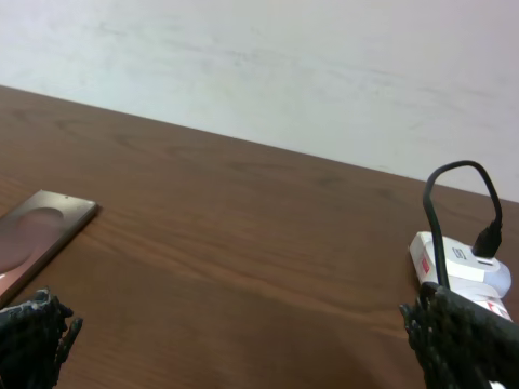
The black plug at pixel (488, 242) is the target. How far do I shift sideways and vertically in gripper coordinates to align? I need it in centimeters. right 22.9 and down 9.8
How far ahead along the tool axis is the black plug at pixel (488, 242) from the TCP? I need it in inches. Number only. 7.6
